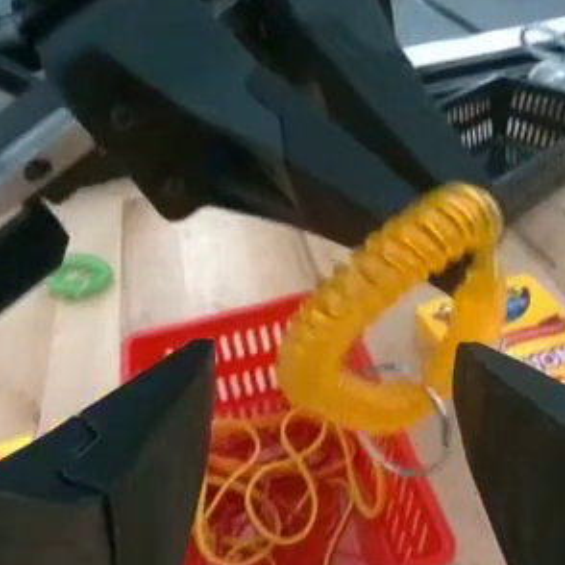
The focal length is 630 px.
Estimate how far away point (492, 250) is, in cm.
10.0
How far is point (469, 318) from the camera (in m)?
0.109
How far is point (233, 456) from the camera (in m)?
0.302
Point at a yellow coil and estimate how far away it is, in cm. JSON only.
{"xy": [448, 227], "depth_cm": 9.6}
